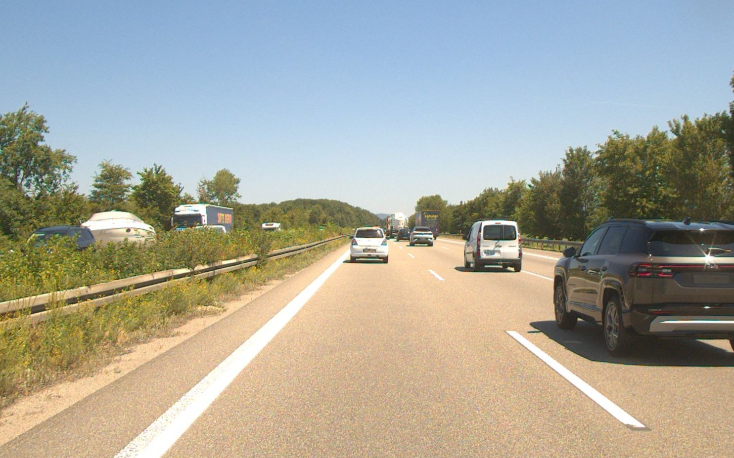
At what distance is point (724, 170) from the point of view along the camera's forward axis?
141 feet

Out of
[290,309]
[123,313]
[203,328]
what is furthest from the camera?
[290,309]

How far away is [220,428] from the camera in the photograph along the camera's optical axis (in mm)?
6114

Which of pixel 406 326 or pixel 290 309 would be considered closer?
pixel 406 326

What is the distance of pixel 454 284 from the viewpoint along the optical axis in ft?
71.8

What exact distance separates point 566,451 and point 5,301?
621 centimetres

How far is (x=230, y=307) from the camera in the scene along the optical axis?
15190 mm

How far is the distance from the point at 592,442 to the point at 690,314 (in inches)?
116

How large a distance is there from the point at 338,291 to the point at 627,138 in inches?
1713

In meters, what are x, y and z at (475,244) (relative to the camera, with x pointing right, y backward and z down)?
(4.03, -29.55, 0.56)

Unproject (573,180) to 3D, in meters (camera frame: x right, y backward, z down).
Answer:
(17.63, -67.68, -3.93)

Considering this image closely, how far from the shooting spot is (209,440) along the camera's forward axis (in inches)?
230

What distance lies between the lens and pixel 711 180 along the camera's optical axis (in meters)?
44.0

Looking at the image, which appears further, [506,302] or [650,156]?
[650,156]

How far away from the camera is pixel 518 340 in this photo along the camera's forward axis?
11091 millimetres

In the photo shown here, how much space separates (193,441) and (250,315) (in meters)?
8.29

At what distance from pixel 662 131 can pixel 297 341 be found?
1934 inches

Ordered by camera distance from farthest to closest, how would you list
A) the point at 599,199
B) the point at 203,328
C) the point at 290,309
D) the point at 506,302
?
the point at 599,199 → the point at 506,302 → the point at 290,309 → the point at 203,328

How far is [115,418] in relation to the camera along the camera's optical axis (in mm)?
6441

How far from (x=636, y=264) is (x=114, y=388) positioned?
5.88 meters

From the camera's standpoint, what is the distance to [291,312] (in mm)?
14376

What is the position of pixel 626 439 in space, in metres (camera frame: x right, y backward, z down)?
(1.91, -5.80, 1.47)

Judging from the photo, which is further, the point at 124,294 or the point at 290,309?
the point at 290,309
